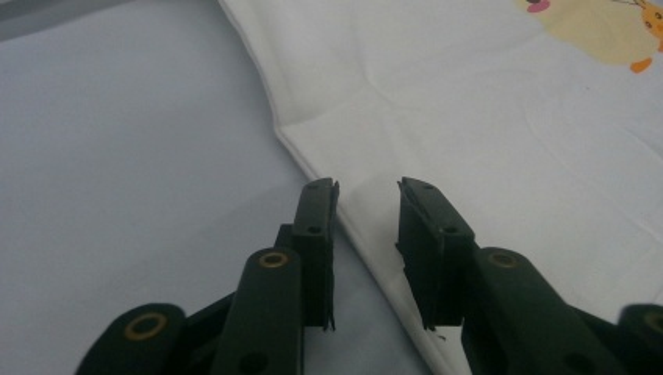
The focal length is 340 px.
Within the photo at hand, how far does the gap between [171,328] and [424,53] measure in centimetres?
14.5

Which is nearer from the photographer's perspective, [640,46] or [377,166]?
[377,166]

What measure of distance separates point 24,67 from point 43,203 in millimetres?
60

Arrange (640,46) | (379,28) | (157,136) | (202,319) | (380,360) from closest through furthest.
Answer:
1. (202,319)
2. (380,360)
3. (157,136)
4. (379,28)
5. (640,46)

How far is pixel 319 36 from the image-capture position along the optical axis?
14.5 centimetres

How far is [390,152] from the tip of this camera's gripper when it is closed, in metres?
0.022

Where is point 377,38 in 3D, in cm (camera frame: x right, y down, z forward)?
(2.1, -6.8, 15.4)

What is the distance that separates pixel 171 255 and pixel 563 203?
13.1cm

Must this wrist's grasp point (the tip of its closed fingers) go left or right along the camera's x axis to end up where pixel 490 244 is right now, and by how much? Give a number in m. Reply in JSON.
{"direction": "right", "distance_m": 0.038}

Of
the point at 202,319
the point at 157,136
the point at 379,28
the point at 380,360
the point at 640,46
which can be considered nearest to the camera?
the point at 202,319

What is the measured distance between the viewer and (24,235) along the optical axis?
0.098 meters

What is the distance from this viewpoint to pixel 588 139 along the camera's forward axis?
146 mm

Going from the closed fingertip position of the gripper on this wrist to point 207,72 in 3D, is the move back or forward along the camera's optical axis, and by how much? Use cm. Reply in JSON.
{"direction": "forward", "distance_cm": 2.1}

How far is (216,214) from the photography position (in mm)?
108

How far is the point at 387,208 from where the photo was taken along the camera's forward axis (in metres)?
0.102

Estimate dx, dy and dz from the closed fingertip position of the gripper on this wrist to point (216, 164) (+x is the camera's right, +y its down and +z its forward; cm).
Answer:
(-4.9, -1.5, 0.3)

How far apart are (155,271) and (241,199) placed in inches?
1.29

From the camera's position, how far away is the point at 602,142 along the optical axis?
146 mm

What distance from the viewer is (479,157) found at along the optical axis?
12.3cm

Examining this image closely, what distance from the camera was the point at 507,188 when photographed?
0.116 meters

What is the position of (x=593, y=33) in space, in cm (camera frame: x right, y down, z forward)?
(14.1, -8.3, 18.1)

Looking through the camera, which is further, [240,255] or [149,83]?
[149,83]

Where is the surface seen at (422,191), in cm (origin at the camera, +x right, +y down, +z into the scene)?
(2.4, 0.1, 8.9)

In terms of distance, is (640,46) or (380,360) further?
(640,46)

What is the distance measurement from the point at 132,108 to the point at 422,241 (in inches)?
4.38

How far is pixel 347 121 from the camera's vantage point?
12.2 centimetres

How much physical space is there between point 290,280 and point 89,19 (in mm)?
148
